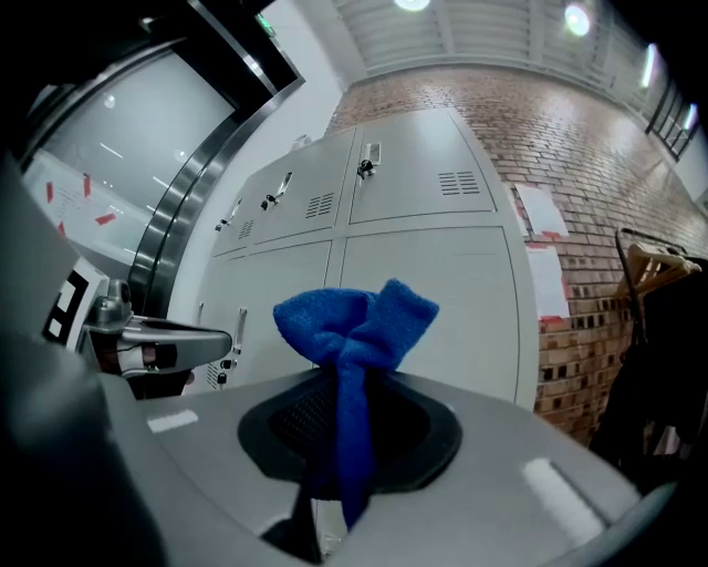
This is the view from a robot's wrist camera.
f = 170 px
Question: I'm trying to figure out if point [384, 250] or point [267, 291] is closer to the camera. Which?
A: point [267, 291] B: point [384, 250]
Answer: B

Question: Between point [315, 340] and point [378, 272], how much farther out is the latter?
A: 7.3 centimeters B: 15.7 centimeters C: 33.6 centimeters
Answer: B

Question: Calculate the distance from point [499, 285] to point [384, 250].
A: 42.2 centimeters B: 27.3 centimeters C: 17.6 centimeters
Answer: C

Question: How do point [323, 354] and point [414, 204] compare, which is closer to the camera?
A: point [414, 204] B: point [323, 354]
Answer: B

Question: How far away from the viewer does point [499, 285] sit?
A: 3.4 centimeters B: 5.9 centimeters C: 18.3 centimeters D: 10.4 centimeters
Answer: C

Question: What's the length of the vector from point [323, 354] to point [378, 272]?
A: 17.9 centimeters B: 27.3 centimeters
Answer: A

